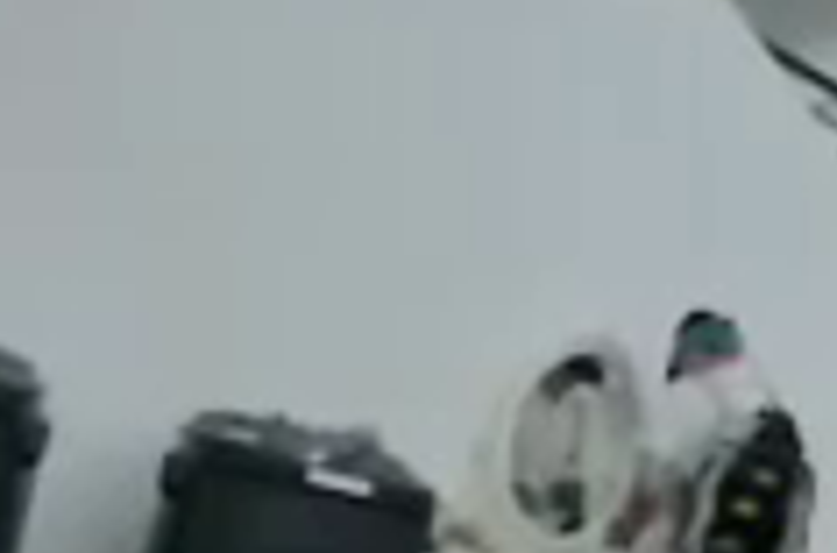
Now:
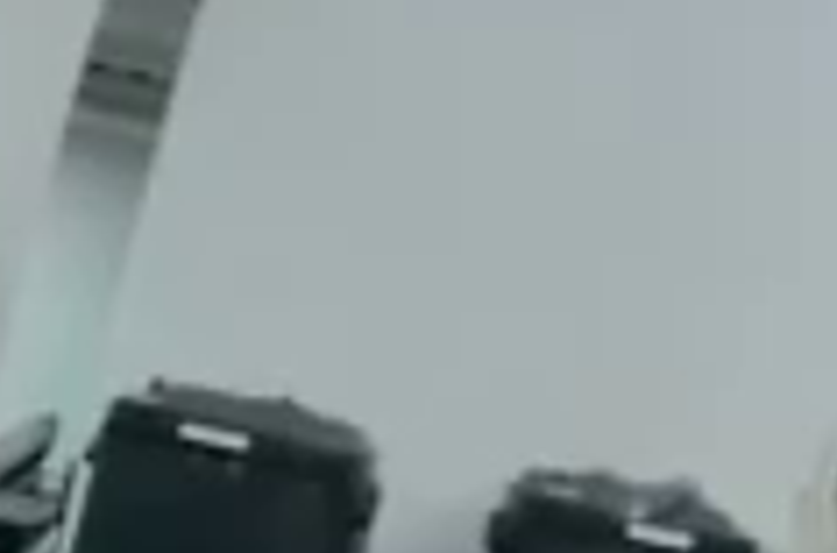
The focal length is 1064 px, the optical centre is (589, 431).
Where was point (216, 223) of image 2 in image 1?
out of view
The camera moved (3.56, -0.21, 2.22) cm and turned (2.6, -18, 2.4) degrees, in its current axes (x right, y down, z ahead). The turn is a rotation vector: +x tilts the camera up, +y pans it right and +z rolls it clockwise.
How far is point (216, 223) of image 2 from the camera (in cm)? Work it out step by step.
Same point in image 1: out of view, so can't triangulate
Estimated depth ≈ 273.2 cm
